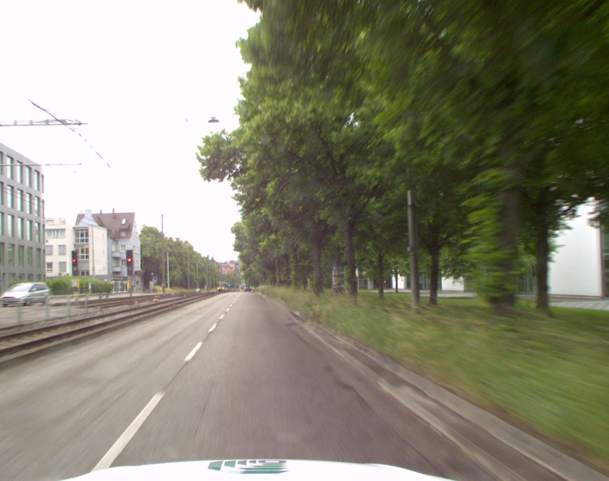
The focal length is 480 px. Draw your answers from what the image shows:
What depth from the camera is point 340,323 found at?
12073 mm

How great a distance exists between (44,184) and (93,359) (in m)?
66.2

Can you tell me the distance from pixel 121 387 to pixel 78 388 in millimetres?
627

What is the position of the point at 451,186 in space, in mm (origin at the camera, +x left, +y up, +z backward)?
(-5446, 1990, -19669)

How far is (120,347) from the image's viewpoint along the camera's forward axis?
435 inches

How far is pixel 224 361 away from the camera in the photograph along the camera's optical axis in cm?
927

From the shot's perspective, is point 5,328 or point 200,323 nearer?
point 5,328

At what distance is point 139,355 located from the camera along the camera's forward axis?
9.84 metres

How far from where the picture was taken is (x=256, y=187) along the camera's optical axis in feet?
62.0

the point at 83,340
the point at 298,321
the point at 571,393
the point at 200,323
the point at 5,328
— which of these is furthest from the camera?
the point at 298,321

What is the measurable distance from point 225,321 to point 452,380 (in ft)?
48.3

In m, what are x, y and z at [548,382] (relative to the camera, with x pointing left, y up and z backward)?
(-2.01, -1.19, -4.28)

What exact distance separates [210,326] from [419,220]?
1207 centimetres

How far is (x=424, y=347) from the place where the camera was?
6.73 meters

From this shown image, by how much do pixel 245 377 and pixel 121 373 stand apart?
220 cm

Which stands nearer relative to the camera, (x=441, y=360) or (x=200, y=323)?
(x=441, y=360)

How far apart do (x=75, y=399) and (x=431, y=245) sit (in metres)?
23.9

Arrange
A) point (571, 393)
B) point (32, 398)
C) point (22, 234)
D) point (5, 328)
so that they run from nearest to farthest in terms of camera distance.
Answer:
point (571, 393) → point (32, 398) → point (5, 328) → point (22, 234)

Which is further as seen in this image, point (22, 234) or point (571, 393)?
point (22, 234)

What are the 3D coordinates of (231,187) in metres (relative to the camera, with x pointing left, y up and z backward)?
(3.12, 2.14, -19.67)

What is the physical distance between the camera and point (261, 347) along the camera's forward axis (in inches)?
451

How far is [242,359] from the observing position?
955 cm

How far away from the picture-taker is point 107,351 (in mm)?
10380
